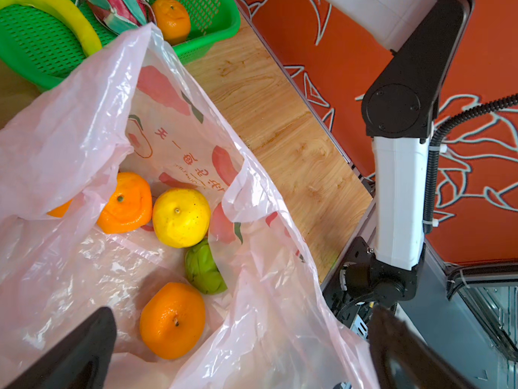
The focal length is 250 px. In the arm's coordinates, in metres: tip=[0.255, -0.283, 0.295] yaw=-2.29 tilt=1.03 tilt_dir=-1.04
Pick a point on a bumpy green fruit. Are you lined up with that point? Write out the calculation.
Bumpy green fruit: pixel (204, 278)
Spot straight below the gripper: (131, 319)
Offset right in the image ≈ 0.072 m
Offset up in the image ≈ 0.043 m
Image right, in the arm's axes = (cos(yaw), sin(yaw)) = (cos(-2.29), sin(-2.29)) = (-0.659, -0.752)
Image up, in the arm's axes = (-sin(yaw), cos(yaw)) = (0.752, -0.659)
Move = offset right × image right + offset up × image up = 0.072 × (-0.659, -0.752) + 0.043 × (0.752, -0.659) = (-0.015, -0.082) m
New position = tip + move = (0.255, -0.283) + (-0.015, -0.082) = (0.240, -0.365) m
Distance to move = √((-0.015)² + (-0.082)²) = 0.083 m
Lined up (within 0.02 m)? 0.083 ≥ 0.02, so no
